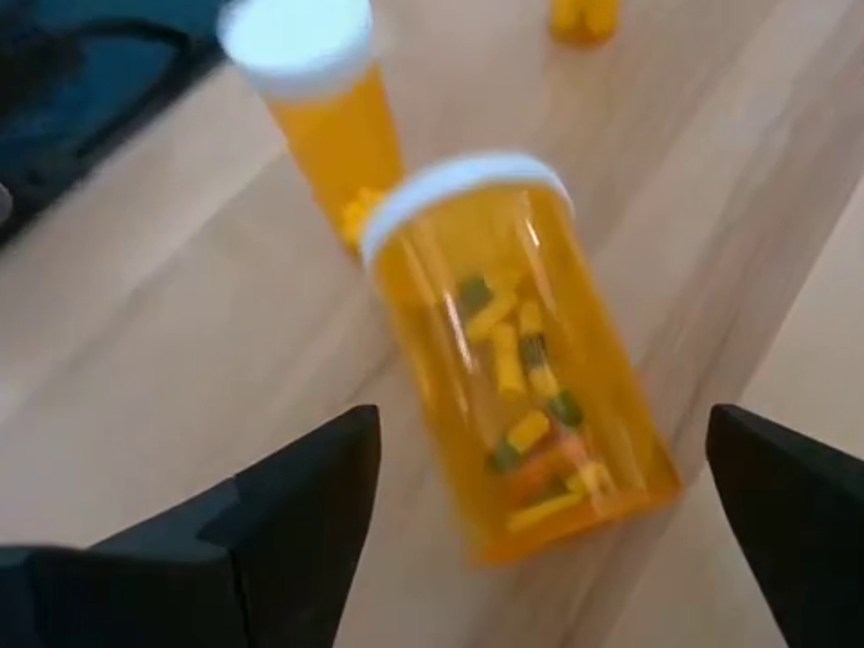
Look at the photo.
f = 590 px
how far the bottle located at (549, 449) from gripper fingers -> 0.2 inches
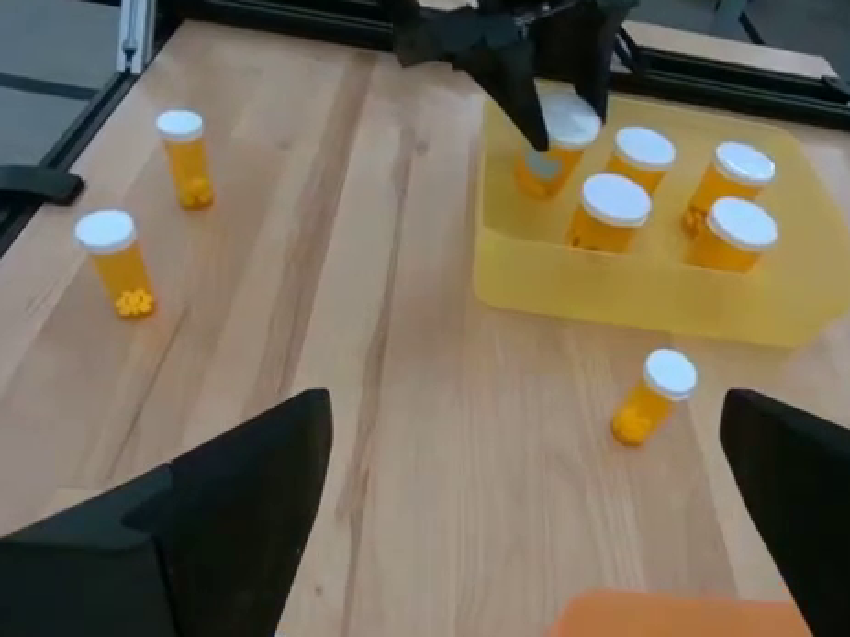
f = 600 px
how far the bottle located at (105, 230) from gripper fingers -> 10.8 inches
